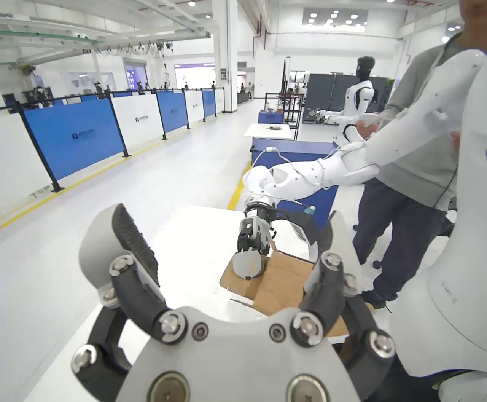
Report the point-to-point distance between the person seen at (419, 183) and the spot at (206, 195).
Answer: 2.0m
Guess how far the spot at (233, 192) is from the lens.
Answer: 2.3m
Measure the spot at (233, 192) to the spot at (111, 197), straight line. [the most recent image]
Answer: 1.5m
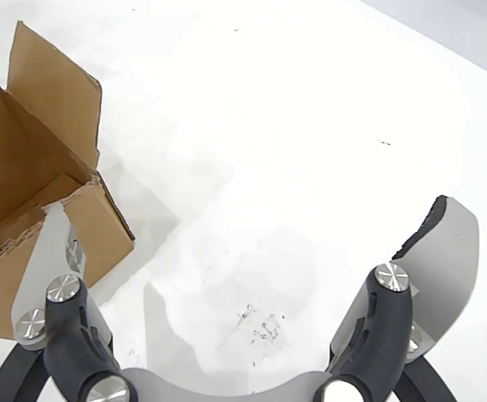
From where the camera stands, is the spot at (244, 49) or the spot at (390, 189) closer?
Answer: the spot at (390, 189)
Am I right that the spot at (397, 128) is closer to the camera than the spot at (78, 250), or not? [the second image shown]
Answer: no
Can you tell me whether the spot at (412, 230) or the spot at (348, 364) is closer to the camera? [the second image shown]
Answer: the spot at (348, 364)
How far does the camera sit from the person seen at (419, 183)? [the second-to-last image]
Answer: 0.7m
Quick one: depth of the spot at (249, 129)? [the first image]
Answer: 2.4m
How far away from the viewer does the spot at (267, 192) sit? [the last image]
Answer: 0.2m
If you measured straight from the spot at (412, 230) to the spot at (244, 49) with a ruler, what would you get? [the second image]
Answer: 0.2m
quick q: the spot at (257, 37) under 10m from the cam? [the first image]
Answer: yes
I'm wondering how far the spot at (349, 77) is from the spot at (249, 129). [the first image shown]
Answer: 4.6m
